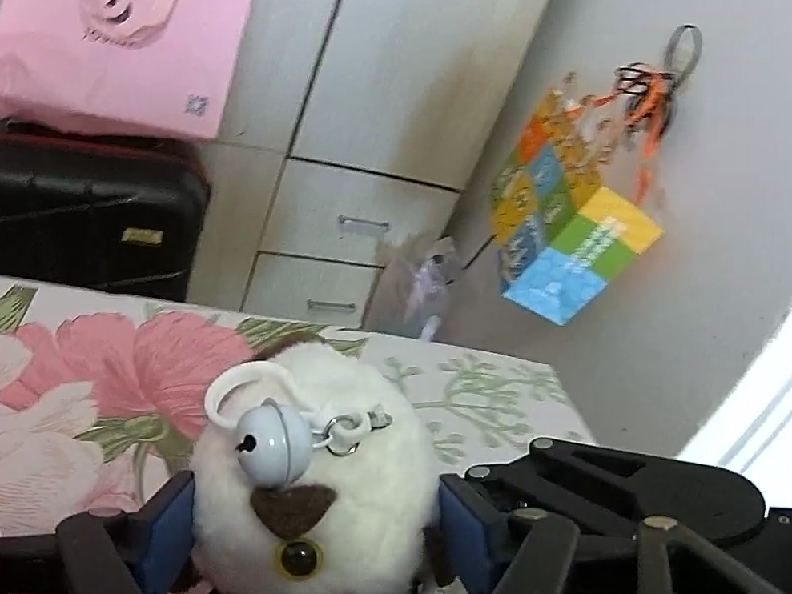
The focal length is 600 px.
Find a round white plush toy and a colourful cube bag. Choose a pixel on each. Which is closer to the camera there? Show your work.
Round white plush toy: pixel (315, 493), depth ≈ 13.5 cm
Colourful cube bag: pixel (571, 237), depth ≈ 63.9 cm
Depths: 13.5 < 63.9
Closer to the camera: round white plush toy
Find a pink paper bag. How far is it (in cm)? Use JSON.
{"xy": [122, 37], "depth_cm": 63.5}
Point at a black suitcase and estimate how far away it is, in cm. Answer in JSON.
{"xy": [74, 213], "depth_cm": 66.5}
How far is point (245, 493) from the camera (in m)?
0.137
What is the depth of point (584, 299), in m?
0.696
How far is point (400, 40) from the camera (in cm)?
84.6
